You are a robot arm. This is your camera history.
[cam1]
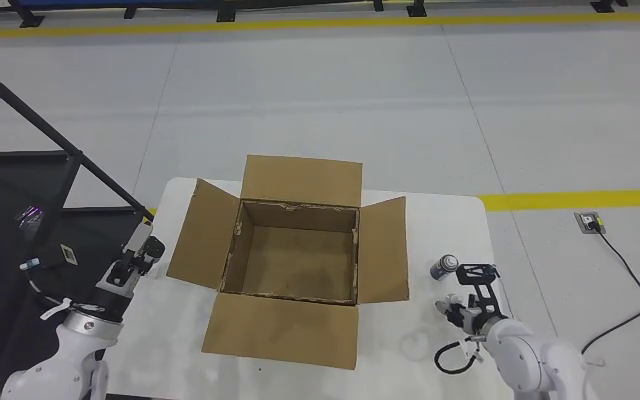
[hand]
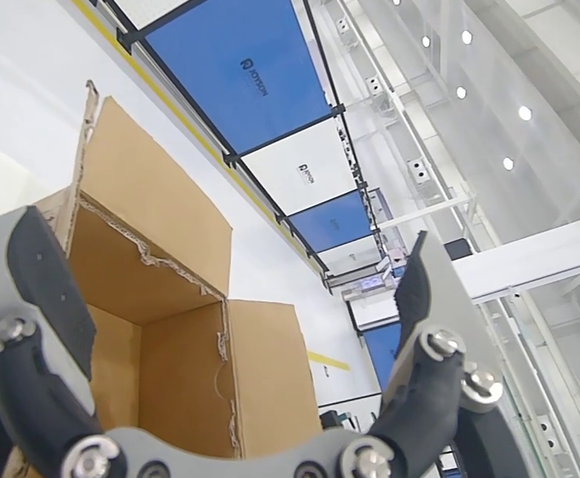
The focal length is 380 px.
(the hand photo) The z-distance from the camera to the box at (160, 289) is 483 mm.
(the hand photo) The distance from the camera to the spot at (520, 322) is 6484 mm.
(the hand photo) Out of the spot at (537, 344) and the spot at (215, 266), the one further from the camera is the spot at (537, 344).
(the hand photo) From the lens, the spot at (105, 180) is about 347 mm away.
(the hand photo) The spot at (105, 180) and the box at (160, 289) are 186 mm apart.
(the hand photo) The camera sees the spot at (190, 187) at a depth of 502 mm.
